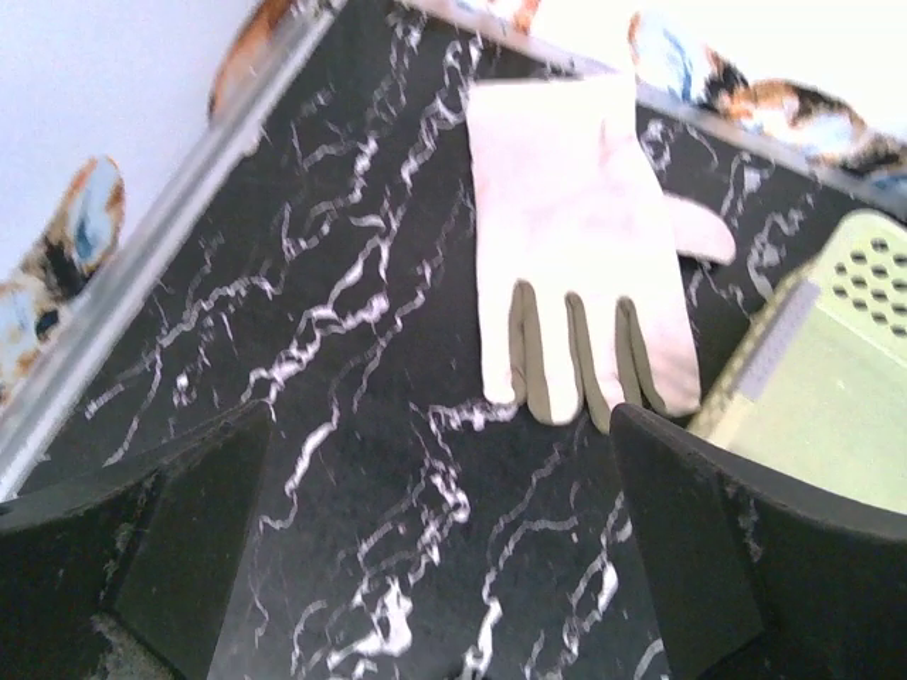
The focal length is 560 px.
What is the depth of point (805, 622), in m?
0.070
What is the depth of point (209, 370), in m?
0.355
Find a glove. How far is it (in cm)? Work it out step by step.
Pixel: (581, 237)
Endpoints: (476, 260), (734, 245)
Size in the image = sqrt((734 - 476)^2 + (260 - 245)^2) = 258 px
Actual size ≈ 18.4 cm
Depth = focal length * actual size / size in the image = 560 * 18.4 / 258 = 39.9 cm
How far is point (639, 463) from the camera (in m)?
0.131
